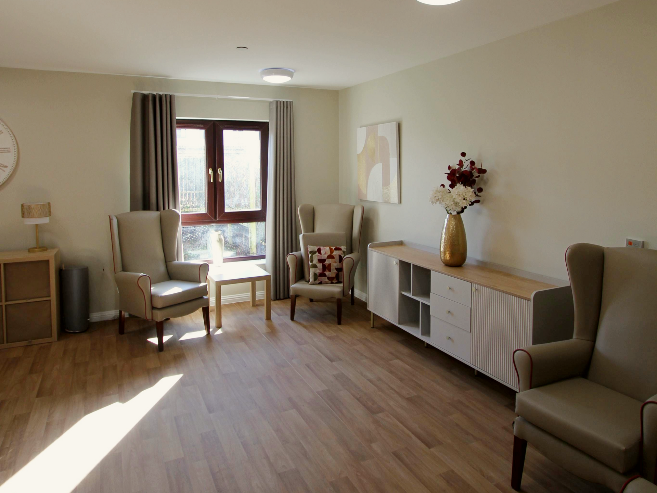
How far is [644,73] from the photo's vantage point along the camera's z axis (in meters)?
2.54

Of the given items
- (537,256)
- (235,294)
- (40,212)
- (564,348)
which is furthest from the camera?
(235,294)

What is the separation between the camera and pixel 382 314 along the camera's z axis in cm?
436

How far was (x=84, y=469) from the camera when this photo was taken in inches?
95.8

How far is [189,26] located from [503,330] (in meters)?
2.82

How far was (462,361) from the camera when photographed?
342 cm

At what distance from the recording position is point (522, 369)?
229 centimetres

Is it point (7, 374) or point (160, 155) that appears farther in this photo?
point (160, 155)

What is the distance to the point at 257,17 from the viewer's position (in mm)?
2924

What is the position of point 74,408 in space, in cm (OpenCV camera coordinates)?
(-165, 105, 306)

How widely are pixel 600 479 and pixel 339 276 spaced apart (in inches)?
125

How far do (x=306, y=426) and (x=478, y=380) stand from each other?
134cm

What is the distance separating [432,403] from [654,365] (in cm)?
130

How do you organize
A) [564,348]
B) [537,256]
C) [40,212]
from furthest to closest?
[40,212] > [537,256] > [564,348]

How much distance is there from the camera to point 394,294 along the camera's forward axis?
414cm

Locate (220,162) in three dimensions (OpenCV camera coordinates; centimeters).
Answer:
(-121, -94, 531)

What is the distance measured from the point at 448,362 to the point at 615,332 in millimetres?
1519

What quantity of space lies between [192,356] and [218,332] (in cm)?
59

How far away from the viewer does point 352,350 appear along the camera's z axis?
400 centimetres

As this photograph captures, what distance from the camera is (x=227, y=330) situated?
455 centimetres

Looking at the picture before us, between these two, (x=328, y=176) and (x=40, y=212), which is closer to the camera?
(x=40, y=212)

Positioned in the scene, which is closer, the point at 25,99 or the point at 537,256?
the point at 537,256

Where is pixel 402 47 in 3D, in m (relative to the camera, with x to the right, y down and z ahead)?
(0.57, -1.53, 3.64)
